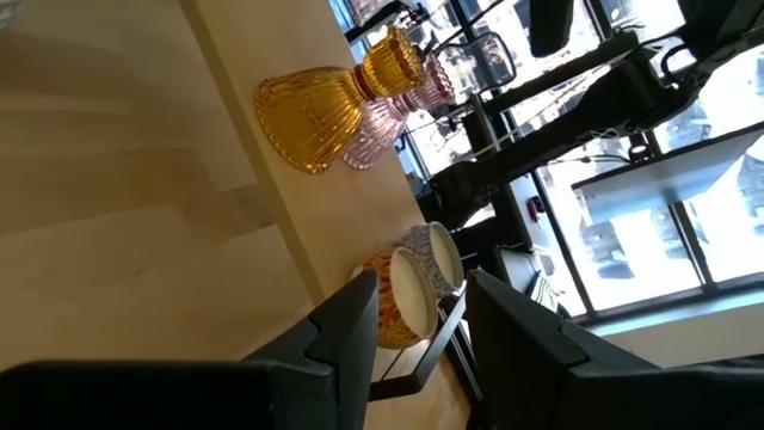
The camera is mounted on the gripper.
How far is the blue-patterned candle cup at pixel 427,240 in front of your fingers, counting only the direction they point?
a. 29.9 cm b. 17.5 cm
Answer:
b
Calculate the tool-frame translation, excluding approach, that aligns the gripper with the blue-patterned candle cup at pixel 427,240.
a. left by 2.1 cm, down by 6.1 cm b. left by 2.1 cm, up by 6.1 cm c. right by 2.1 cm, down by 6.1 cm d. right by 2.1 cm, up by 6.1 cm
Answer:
c
